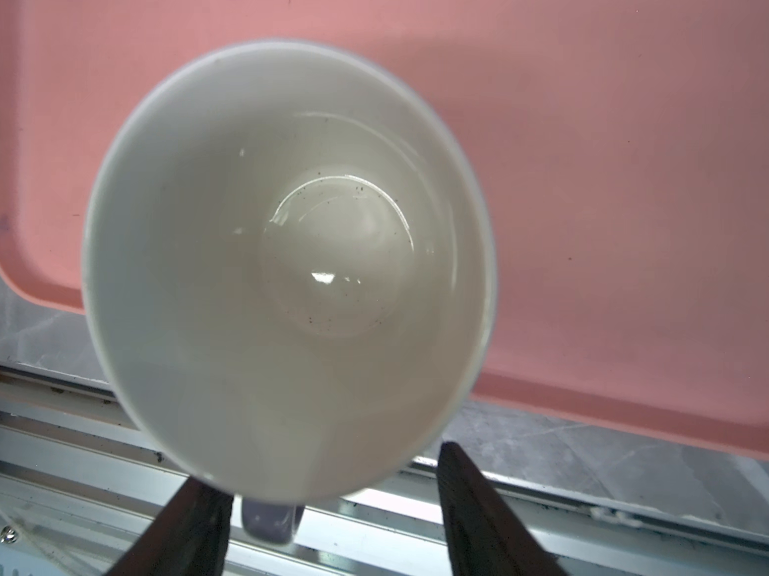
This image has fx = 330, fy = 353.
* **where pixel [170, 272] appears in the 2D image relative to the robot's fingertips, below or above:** above
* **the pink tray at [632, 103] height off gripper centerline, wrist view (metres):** up by 0.083
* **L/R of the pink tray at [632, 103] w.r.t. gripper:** right
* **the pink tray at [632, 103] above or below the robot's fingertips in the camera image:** above
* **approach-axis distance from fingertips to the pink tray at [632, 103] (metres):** 0.079
